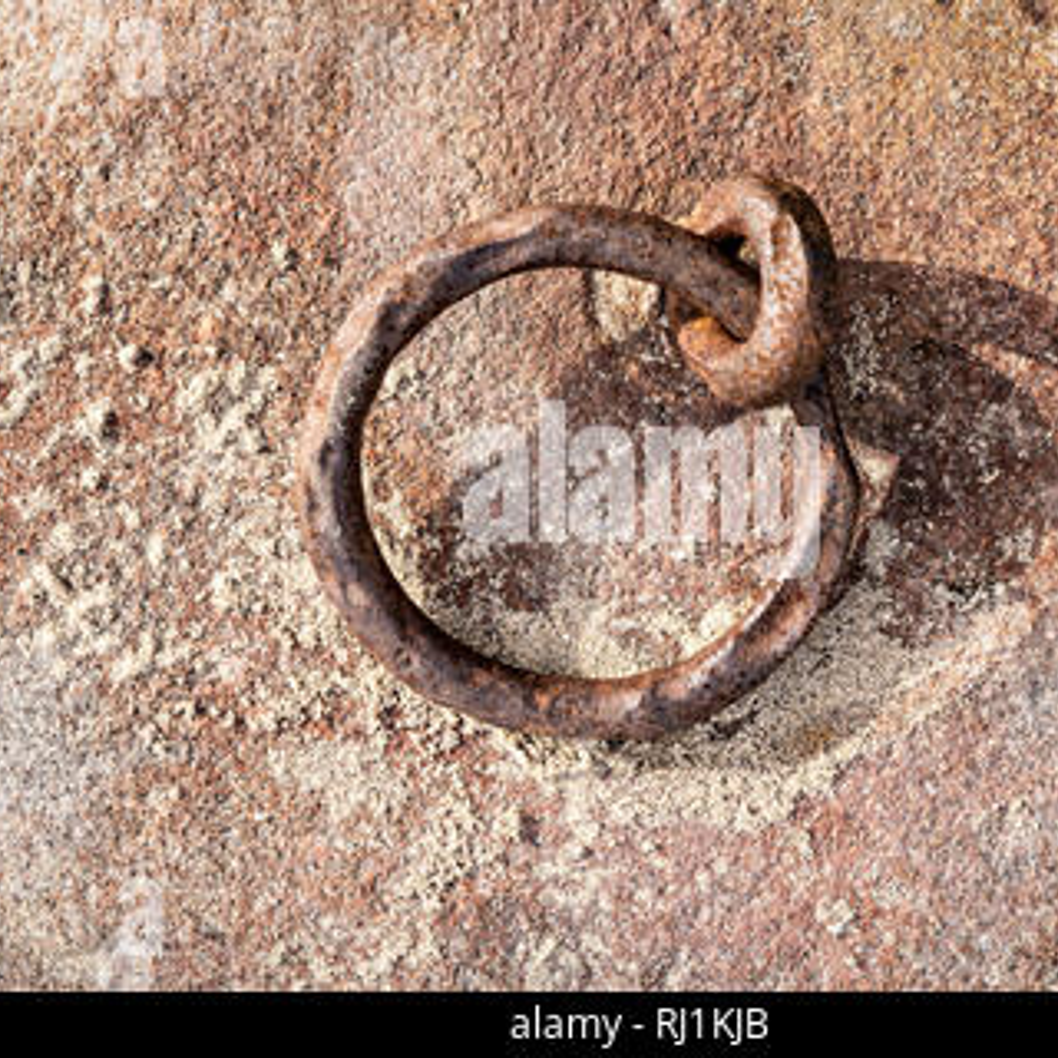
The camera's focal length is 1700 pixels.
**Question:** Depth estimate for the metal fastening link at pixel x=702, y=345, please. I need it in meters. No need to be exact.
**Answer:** I'd estimate 0.37 meters.

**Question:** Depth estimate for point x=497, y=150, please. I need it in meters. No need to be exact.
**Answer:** I'd estimate 0.40 meters.

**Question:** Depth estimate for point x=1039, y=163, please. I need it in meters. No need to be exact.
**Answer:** I'd estimate 0.40 meters.

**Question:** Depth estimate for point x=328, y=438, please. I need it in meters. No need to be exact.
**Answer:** I'd estimate 0.37 meters.

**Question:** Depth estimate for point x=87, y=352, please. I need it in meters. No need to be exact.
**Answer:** I'd estimate 0.40 meters.

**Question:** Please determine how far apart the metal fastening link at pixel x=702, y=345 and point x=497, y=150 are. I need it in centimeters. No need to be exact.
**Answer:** Close to 7 centimeters.

